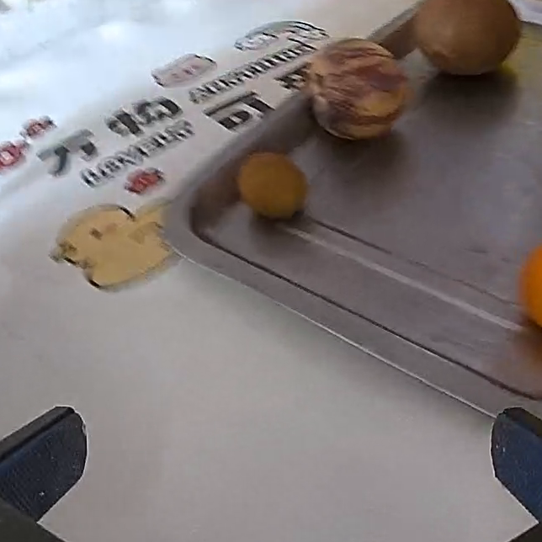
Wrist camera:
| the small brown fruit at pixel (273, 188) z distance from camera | 271 millimeters |
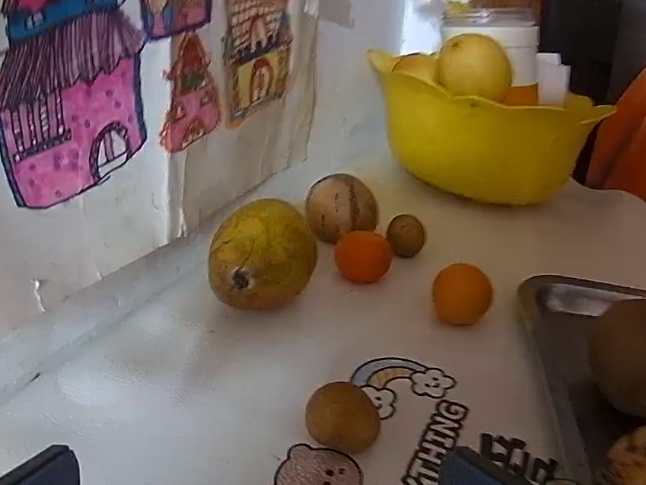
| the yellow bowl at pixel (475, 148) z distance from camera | 396 millimeters |
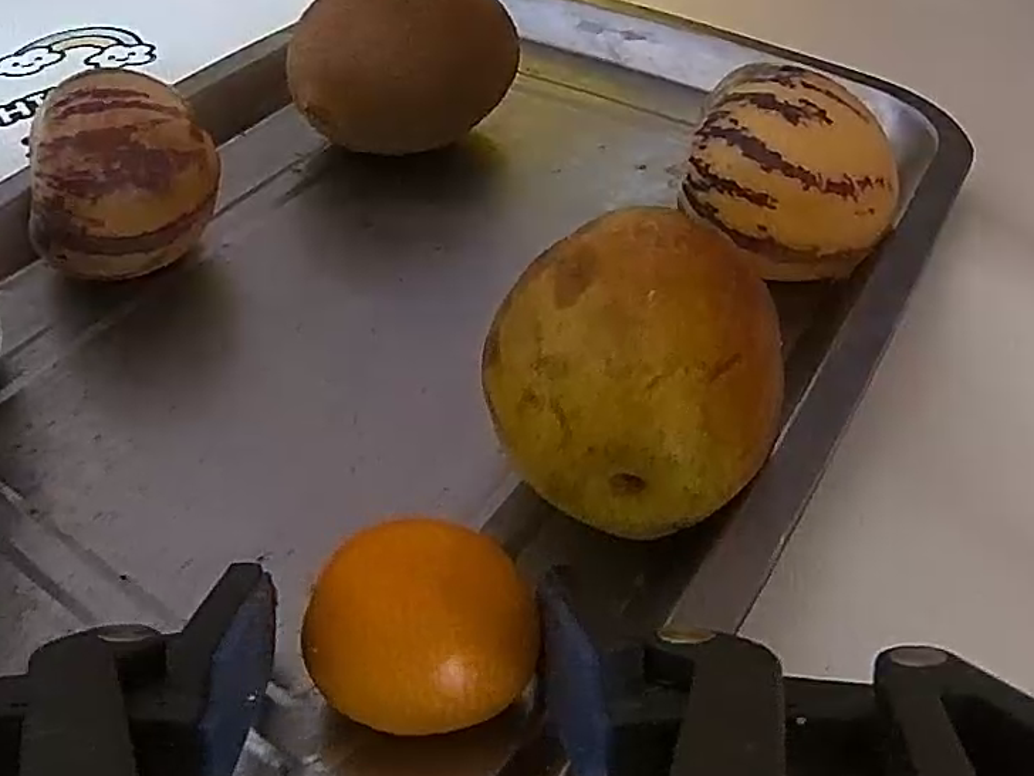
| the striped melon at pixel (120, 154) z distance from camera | 225 millimeters |
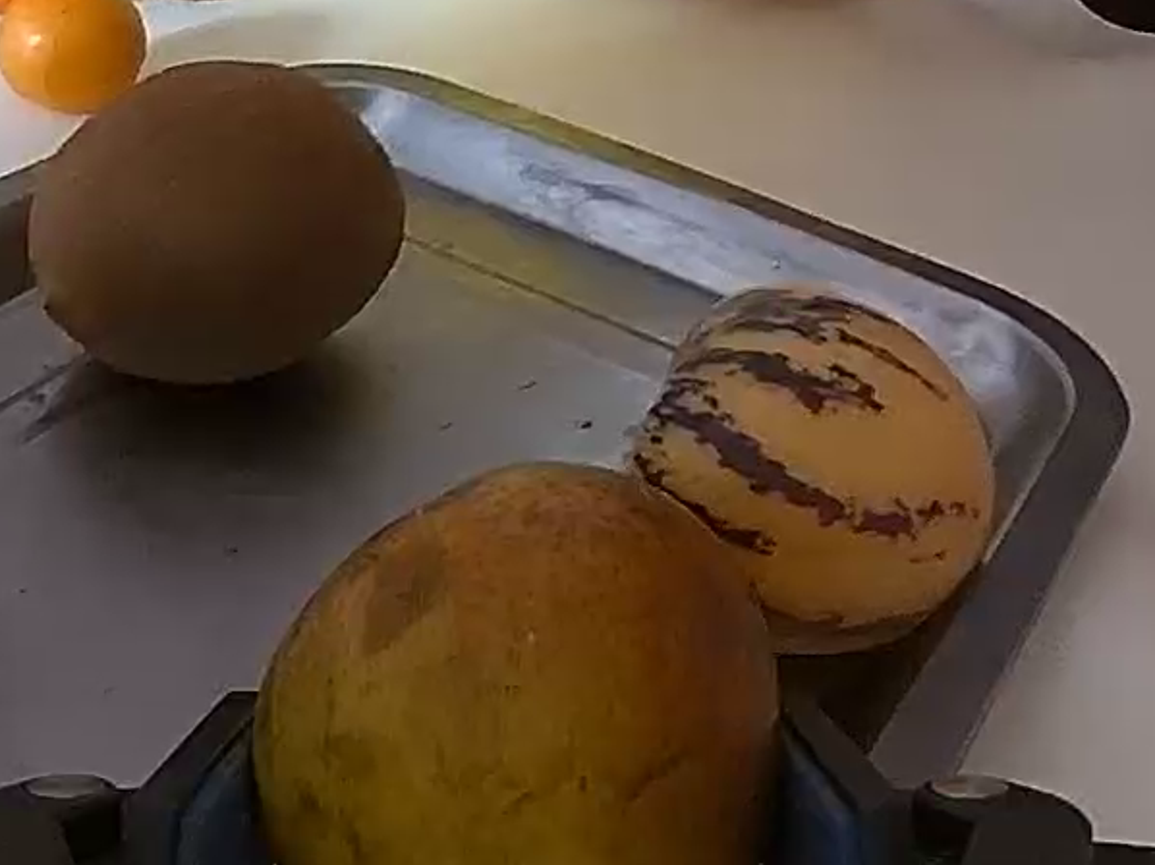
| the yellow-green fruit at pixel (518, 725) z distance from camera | 111 millimeters |
